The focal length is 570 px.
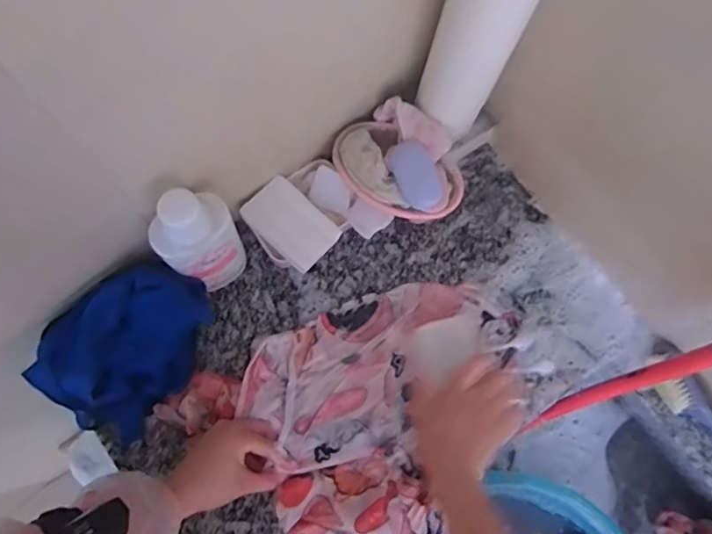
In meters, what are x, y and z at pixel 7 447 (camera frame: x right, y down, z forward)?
(-0.650, 0.337, 1.027)

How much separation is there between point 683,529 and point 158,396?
68.0 cm

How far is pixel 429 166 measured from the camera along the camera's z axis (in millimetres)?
644

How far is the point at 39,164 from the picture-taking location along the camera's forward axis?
0.409 metres

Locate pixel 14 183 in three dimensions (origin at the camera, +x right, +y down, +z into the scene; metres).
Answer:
(-0.250, -0.061, 0.403)

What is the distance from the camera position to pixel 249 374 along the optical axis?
0.644 metres

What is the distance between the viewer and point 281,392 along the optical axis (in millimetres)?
654

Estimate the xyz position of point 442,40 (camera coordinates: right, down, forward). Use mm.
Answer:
(83, -218, 557)

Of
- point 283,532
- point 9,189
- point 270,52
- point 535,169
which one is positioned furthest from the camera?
point 535,169

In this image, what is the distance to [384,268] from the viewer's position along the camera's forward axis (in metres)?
0.709

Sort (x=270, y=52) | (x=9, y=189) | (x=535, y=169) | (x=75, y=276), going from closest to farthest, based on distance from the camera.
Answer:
(x=9, y=189)
(x=270, y=52)
(x=75, y=276)
(x=535, y=169)

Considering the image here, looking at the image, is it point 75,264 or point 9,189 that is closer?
point 9,189

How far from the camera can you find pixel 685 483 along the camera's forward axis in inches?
31.34

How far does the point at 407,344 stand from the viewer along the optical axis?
2.225ft

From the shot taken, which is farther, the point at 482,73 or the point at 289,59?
the point at 482,73

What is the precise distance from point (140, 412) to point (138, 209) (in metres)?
0.250

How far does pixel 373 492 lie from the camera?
63.0 centimetres

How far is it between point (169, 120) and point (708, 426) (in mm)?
672

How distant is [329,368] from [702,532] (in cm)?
51.3

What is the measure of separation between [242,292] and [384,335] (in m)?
0.179

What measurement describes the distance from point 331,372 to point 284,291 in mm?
115

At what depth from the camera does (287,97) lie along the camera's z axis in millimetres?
547

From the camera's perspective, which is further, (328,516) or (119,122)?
(328,516)
